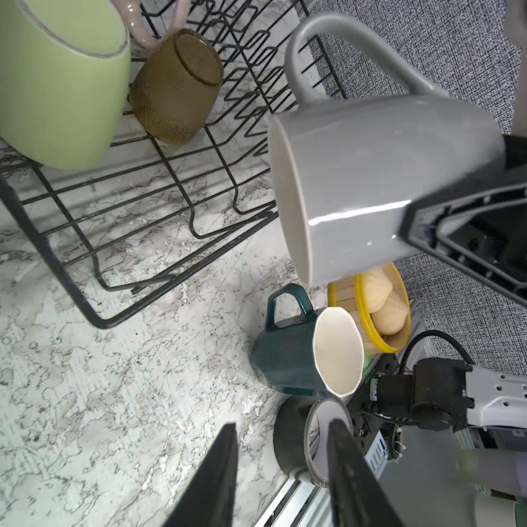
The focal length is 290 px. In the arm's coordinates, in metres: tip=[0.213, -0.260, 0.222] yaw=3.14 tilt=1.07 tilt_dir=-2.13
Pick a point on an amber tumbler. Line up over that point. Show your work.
Amber tumbler: pixel (175, 87)
Going straight down, the gripper lands at: (278, 441)
Gap right in the picture ≈ -0.007 m
Gap up in the picture ≈ 0.252 m
Picture right, in the arm's axes = (cos(yaw), sin(yaw)) = (cos(3.14), sin(3.14)) = (-1.000, 0.002)
Picture up, in the arm's axes = (-sin(yaw), cos(yaw)) = (-0.002, -1.000)
Move = gap right · picture right + gap up · picture up = -0.007 · (-1.000, 0.002) + 0.252 · (-0.002, -1.000) = (0.006, -0.252) m
Target = tip + move = (0.213, -0.260) + (0.006, -0.252) = (0.219, -0.512) m
Distance to move = √(0.006² + (-0.252)²) = 0.252 m
Lined up before moving (within 0.02 m)? 0.252 ≥ 0.02, so no
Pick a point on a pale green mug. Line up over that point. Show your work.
Pale green mug: pixel (52, 82)
Going straight down, the gripper lands at: (278, 441)
Gap right in the picture ≈ -0.083 m
Gap up in the picture ≈ 0.176 m
Picture right, in the arm's axes = (cos(yaw), sin(yaw)) = (cos(3.14), sin(3.14)) = (-1.000, 0.002)
Picture up, in the arm's axes = (-sin(yaw), cos(yaw)) = (-0.002, -1.000)
Move = gap right · picture right + gap up · picture up = -0.083 · (-1.000, 0.002) + 0.176 · (-0.002, -1.000) = (0.083, -0.176) m
Target = tip + move = (0.213, -0.260) + (0.083, -0.176) = (0.296, -0.436) m
Distance to move = √(0.083² + (-0.176)²) = 0.195 m
Lined up before moving (within 0.02 m)? 0.195 ≥ 0.02, so no
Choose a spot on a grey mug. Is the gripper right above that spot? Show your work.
Grey mug: pixel (371, 182)
Going straight down, the gripper lands at: (278, 441)
Gap right in the picture ≈ 0.020 m
Gap up in the picture ≈ 0.086 m
Picture right, in the arm's axes = (cos(yaw), sin(yaw)) = (cos(3.14), sin(3.14)) = (-1.000, 0.002)
Picture up, in the arm's axes = (-sin(yaw), cos(yaw)) = (-0.002, -1.000)
Move = gap right · picture right + gap up · picture up = 0.020 · (-1.000, 0.002) + 0.086 · (-0.002, -1.000) = (-0.020, -0.086) m
Target = tip + move = (0.213, -0.260) + (-0.020, -0.086) = (0.193, -0.346) m
Distance to move = √((-0.020)² + (-0.086)²) = 0.088 m
Lined up (within 0.02 m)? 0.088 ≥ 0.02, so no
